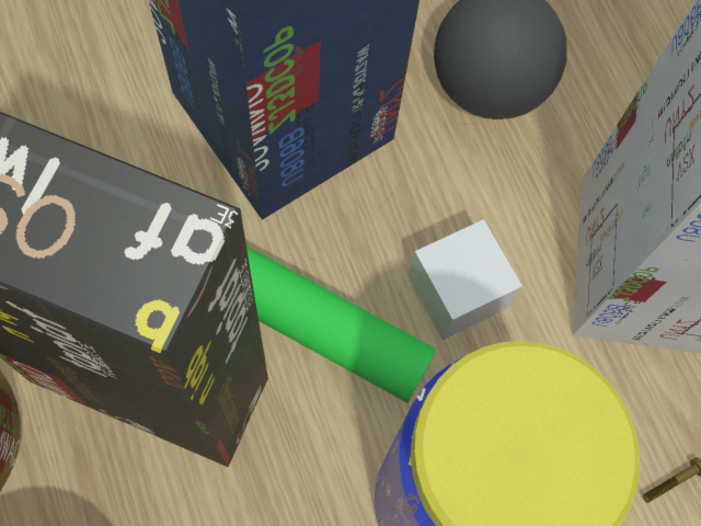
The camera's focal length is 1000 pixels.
<question>Pixel (543, 490) vs the cube at (463, 279), which is nearer the lens?</question>
<answer>Pretty sure it's pixel (543, 490).</answer>
<question>Distance between the cube at (463, 279) and pixel (126, 332) please</question>
<answer>0.194m or so.</answer>
<question>Which is further off, the bolt at (674, 480) or the box at (126, 292)?</question>
<answer>The bolt is further away.</answer>
